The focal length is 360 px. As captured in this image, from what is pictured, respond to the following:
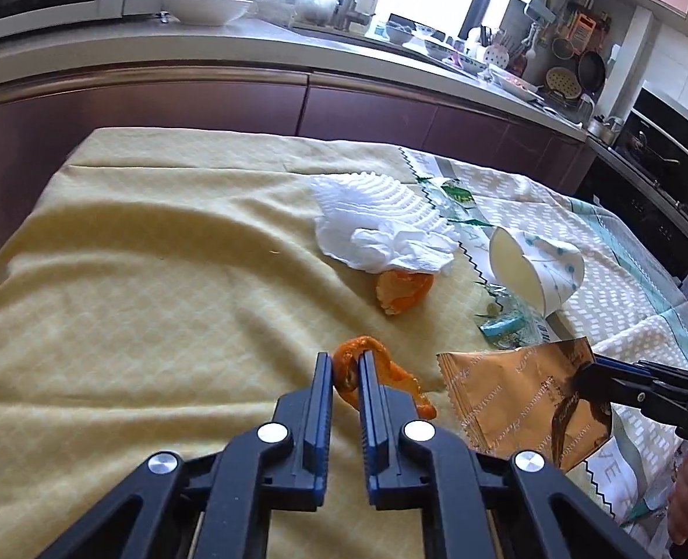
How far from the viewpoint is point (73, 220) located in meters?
0.189

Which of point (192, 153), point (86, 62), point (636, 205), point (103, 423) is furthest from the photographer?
point (636, 205)

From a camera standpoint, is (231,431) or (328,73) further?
(328,73)

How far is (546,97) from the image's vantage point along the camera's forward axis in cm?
147.5

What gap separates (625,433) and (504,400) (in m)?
0.179

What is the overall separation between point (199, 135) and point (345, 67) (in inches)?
14.52

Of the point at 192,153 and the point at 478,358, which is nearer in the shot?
the point at 478,358

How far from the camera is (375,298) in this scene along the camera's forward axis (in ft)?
0.764

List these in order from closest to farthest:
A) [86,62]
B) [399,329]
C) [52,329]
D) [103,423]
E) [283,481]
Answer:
1. [283,481]
2. [103,423]
3. [52,329]
4. [399,329]
5. [86,62]

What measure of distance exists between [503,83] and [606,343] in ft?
3.956

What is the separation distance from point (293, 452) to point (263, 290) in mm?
149

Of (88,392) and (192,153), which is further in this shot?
(192,153)

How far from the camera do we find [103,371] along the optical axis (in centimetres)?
14.5

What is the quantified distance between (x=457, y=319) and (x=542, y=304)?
0.249 feet

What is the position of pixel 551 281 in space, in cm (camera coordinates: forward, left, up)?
(26.3, -17.2, -0.2)

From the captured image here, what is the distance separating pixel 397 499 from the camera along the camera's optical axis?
0.220 ft

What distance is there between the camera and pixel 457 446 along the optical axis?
72 millimetres

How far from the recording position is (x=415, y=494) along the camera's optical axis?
67 mm

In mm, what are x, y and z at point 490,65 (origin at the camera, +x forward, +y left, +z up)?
(1222, -617, 892)

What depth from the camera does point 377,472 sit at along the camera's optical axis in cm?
7.1

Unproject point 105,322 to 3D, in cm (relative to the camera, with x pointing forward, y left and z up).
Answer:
(16.4, 13.0, -2.4)

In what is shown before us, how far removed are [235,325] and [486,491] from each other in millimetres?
159

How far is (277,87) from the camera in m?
0.541
